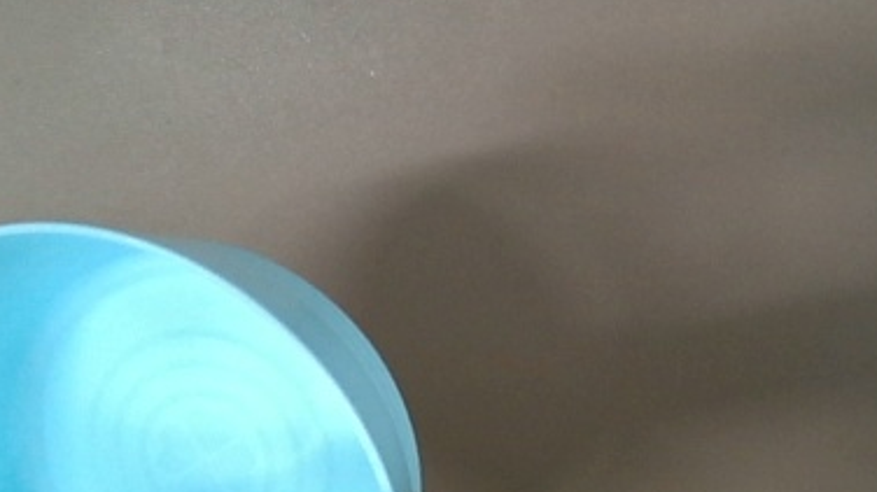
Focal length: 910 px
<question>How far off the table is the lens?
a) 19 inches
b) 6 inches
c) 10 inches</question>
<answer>c</answer>
